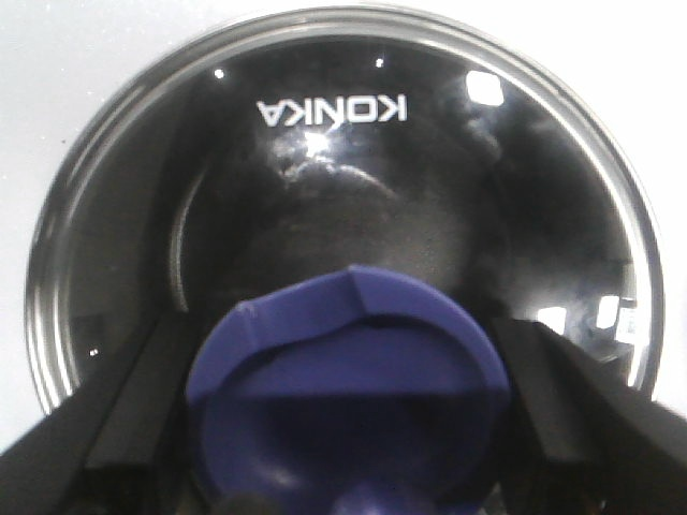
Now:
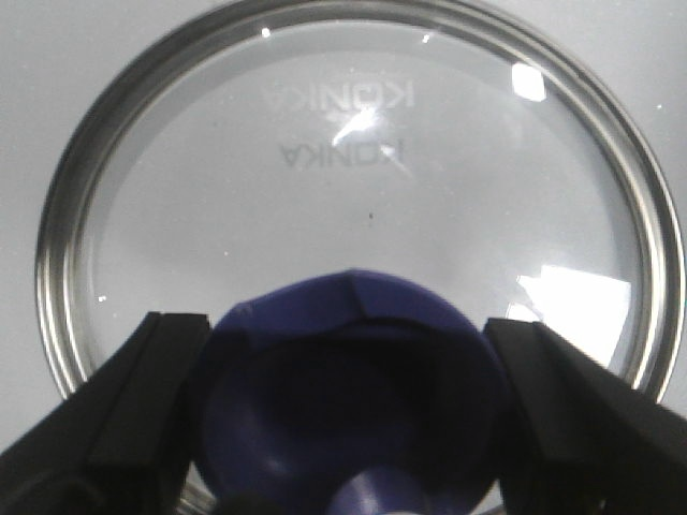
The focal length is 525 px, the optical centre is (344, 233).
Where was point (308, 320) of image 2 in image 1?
moved
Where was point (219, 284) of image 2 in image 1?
out of view
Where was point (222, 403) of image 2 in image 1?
moved
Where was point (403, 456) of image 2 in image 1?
moved
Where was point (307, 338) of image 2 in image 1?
moved
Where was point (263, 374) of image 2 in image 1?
moved
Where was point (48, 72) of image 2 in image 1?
out of view
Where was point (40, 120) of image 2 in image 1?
out of view
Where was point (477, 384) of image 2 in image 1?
moved
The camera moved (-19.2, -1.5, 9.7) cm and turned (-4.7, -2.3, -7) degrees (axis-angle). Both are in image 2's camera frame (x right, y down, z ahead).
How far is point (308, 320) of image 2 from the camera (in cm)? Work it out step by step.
In image 1: it moved, so can't triangulate
Estimated depth ≈ 9.1 cm
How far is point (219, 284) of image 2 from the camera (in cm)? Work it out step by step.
In image 1: out of view, so can't triangulate
Estimated depth ≈ 15.6 cm
